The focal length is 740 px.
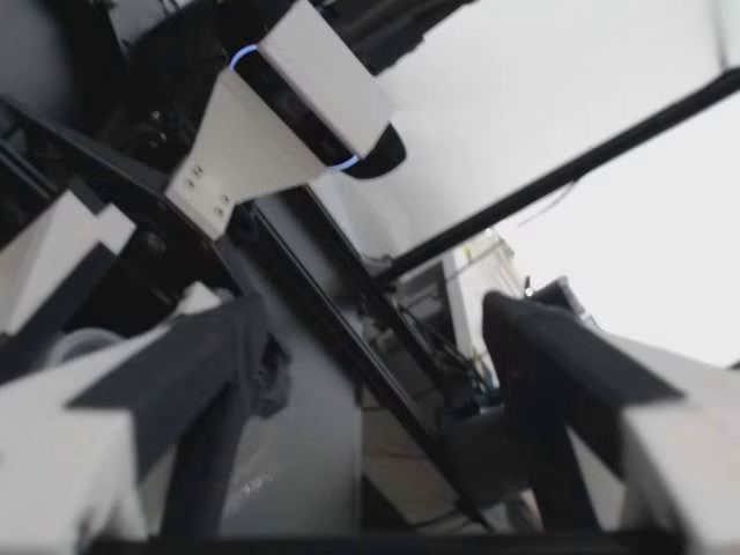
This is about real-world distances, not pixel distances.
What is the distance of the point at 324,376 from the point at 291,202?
22.3cm

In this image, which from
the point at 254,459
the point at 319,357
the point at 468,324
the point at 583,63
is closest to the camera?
the point at 254,459

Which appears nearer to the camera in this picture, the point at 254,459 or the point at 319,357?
the point at 254,459

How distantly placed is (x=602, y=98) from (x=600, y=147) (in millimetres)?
58

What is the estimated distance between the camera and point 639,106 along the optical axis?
809 mm

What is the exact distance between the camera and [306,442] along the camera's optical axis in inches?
21.57

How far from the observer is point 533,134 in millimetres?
824

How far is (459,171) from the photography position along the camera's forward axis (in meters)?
0.844

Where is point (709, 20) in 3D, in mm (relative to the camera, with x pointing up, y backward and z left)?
(264, -766, -329)

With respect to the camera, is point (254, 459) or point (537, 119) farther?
point (537, 119)

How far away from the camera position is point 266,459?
0.488 metres

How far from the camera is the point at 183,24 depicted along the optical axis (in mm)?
574

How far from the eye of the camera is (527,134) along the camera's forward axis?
825 mm

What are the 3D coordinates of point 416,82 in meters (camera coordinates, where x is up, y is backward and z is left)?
(0.208, -0.803, -0.026)

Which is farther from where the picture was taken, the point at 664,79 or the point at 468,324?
the point at 468,324

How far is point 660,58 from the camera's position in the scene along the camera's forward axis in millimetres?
786

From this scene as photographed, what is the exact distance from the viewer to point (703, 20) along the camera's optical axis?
30.18 inches

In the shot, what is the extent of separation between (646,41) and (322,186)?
0.384m

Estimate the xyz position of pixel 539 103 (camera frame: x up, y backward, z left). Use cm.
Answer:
(18.7, -80.9, -16.0)

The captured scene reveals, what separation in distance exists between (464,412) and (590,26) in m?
0.425

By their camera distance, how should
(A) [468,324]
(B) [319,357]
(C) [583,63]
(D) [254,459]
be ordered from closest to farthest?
(D) [254,459]
(B) [319,357]
(C) [583,63]
(A) [468,324]

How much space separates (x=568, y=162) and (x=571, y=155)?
0.034 m
